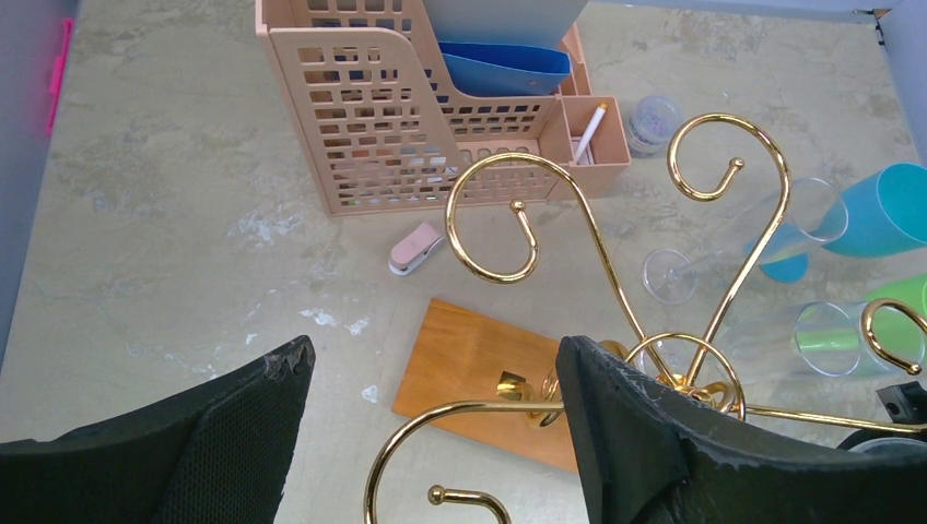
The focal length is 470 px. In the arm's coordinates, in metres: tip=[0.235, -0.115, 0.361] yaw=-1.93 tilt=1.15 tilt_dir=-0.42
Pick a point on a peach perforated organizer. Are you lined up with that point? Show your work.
Peach perforated organizer: at (394, 131)
Going straight down, the gripper lands at: (414, 395)
Error right in the picture ≈ -0.029 m
Error up in the picture ≈ 0.196 m
Picture right, in the arm's axes = (cos(yaw), sin(yaw)) = (cos(-1.93), sin(-1.93)) = (-0.352, -0.936)
Picture up, in the arm's axes = (-sin(yaw), cos(yaw)) = (0.936, -0.352)
Move = error right × picture right + error up × picture up = -0.029 × (-0.352, -0.936) + 0.196 × (0.936, -0.352) = (0.194, -0.042) m
Goal = tip + move = (0.235, -0.115) + (0.194, -0.042) = (0.429, -0.157) m
Distance to move = √(0.194² + (-0.042)²) = 0.198 m
Lined up (within 0.02 m)? 0.198 ≥ 0.02, so no
